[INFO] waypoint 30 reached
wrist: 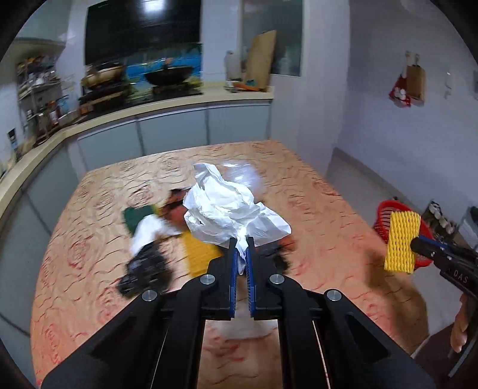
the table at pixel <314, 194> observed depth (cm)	36.7
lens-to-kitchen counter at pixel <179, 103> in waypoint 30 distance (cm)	79.3
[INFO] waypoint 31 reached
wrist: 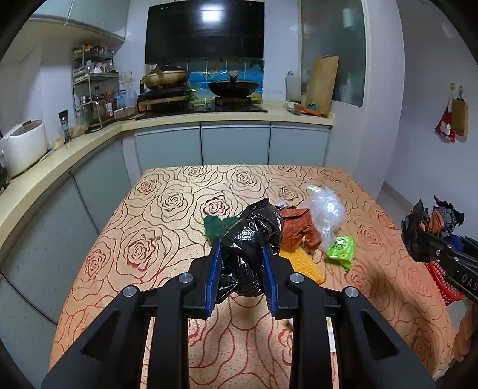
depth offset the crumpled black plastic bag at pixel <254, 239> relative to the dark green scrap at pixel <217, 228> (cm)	-17.4
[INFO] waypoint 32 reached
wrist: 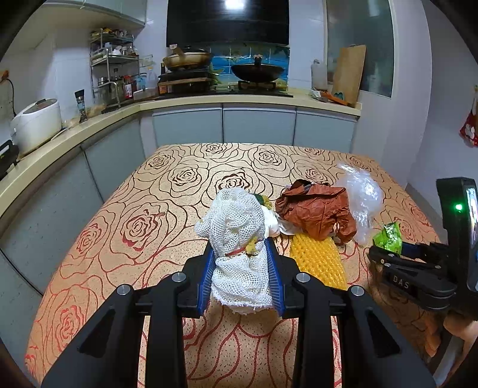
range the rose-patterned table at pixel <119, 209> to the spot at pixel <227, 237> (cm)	25.8
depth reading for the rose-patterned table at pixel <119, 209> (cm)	26.7
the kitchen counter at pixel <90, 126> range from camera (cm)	44.5
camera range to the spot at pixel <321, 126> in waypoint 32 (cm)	85.2
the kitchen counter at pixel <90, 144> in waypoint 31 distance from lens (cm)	51.1
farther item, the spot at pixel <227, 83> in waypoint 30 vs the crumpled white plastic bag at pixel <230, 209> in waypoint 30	spot at pixel <227, 83> in waypoint 30
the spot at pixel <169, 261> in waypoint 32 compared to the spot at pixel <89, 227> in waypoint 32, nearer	spot at pixel <169, 261> in waypoint 32
